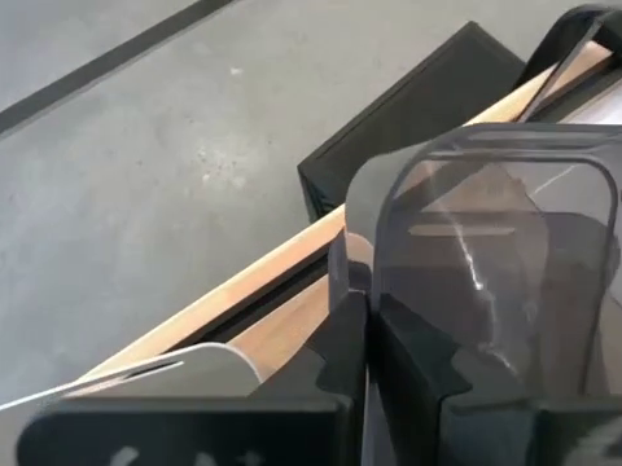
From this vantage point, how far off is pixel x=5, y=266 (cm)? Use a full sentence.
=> The camera is separated from pixel x=5, y=266 by 122.9 cm.
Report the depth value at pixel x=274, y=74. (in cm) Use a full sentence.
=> The distance between the lens and pixel x=274, y=74 is 134.6 cm.
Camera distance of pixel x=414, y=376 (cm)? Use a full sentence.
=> The camera sees pixel x=414, y=376 at a depth of 6.9 cm.
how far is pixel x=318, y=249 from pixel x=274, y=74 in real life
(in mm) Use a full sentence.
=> Measured in 3D, the distance from pixel x=274, y=74 to pixel x=318, y=249 is 1165 mm.
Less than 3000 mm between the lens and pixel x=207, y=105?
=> Yes
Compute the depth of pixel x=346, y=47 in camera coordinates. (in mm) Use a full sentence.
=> Seen from the camera, pixel x=346, y=47 lies at a depth of 1351 mm.
